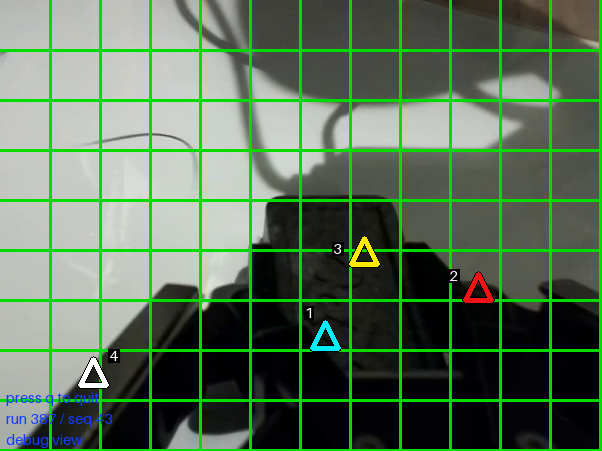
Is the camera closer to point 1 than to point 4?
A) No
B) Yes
A

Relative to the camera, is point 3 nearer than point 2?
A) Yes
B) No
B

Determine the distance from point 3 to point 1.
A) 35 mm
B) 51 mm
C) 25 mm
A

